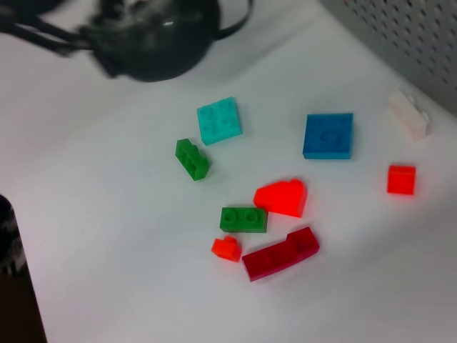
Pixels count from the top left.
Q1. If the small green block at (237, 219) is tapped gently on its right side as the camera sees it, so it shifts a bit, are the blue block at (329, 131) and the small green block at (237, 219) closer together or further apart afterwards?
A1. further apart

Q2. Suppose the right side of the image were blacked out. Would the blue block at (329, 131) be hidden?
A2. yes

